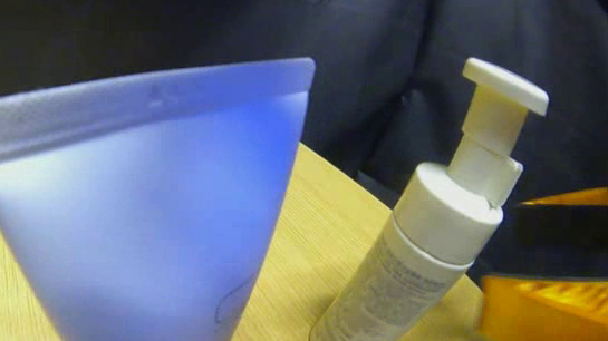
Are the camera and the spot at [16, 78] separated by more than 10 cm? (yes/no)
yes
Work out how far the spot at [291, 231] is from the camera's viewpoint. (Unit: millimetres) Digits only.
299
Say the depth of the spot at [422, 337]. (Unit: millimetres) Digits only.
243
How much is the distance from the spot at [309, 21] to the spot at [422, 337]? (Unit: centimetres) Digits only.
49.2
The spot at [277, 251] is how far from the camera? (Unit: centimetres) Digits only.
27.0
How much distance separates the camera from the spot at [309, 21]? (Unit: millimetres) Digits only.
520
